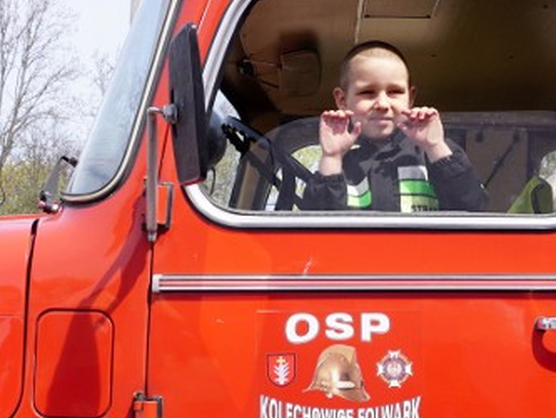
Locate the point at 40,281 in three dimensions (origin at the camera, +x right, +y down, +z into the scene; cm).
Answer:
(-53, 17, 206)

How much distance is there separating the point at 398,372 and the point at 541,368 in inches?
12.0

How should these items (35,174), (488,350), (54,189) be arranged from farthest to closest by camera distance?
(35,174) → (54,189) → (488,350)

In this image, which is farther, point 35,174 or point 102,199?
point 35,174

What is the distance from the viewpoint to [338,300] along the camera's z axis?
1.92 meters

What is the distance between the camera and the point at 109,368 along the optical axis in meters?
1.98

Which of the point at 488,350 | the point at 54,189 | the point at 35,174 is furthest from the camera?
the point at 35,174

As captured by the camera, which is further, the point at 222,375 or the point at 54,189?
the point at 54,189

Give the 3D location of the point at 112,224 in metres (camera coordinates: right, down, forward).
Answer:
(-0.37, 0.04, 2.07)

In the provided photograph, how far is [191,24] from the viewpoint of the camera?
200cm

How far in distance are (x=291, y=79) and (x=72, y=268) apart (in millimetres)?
991

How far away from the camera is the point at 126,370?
1973 mm

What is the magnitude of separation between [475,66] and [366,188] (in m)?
0.68

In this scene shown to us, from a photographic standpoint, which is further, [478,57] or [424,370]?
[478,57]

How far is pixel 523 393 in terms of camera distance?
5.95ft

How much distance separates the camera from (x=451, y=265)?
190cm

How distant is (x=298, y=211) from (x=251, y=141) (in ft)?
1.56

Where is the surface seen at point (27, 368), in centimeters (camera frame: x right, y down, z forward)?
(-56, 36, 202)

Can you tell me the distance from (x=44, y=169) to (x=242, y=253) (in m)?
20.2

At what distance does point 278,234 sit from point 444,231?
1.22 feet

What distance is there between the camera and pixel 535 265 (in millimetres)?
1875

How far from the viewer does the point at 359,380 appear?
1878 mm

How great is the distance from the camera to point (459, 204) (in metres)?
2.05
